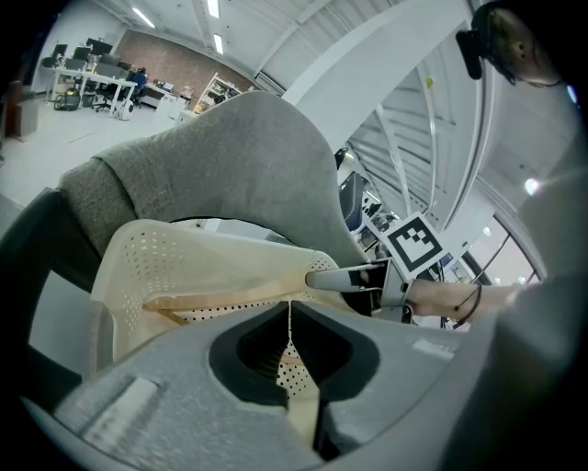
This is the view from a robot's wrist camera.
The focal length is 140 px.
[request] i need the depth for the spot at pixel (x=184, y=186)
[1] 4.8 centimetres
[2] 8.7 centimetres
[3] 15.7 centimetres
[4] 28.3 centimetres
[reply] 3
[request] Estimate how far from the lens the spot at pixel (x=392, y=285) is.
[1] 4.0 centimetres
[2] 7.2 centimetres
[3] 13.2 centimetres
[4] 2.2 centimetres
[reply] 3
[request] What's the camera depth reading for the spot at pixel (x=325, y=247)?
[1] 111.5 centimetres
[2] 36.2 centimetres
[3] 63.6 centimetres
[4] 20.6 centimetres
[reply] 2
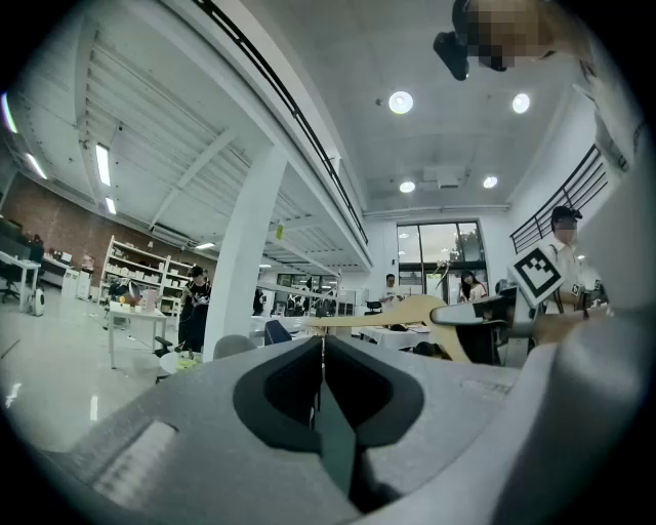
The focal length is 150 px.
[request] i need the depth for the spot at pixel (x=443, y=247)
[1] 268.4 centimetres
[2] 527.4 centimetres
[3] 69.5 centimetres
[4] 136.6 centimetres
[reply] 2
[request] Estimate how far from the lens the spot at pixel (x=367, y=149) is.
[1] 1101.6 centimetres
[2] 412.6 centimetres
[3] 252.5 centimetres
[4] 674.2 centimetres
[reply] 2
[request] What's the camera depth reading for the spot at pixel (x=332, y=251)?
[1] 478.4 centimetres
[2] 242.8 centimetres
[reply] 1
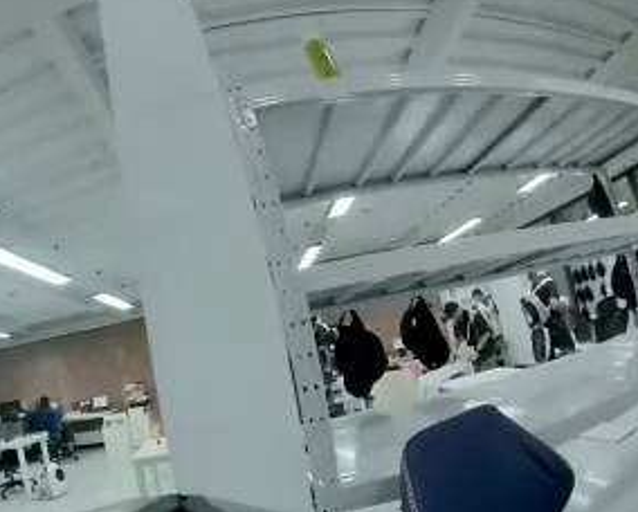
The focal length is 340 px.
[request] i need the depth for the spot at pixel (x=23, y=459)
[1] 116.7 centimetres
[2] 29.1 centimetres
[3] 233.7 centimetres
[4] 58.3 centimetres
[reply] 3
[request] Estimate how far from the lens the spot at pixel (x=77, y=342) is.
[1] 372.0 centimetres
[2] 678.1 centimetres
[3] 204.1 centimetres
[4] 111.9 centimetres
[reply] 1
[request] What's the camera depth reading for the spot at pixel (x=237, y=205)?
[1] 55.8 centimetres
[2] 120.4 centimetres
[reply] 1
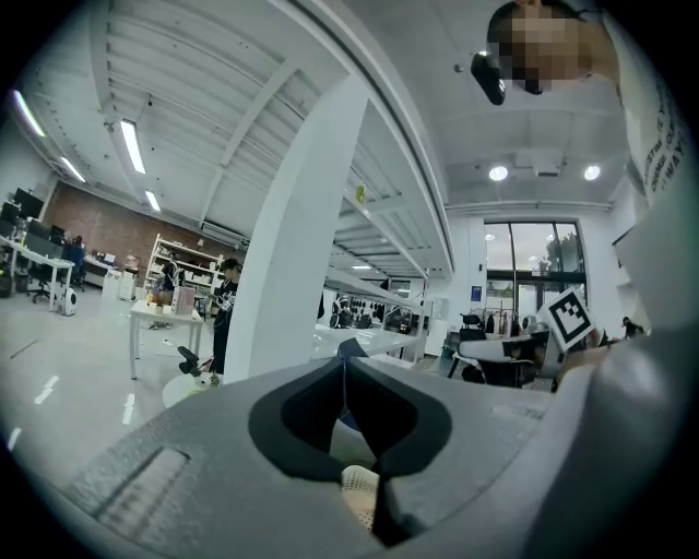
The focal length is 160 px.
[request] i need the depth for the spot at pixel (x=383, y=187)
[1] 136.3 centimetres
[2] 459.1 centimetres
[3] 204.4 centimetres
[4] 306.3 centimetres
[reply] 3
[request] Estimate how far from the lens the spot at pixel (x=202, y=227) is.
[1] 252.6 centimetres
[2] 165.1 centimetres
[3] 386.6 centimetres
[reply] 3
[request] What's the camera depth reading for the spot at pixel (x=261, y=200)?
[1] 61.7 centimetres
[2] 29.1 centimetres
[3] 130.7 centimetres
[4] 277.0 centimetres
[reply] 4
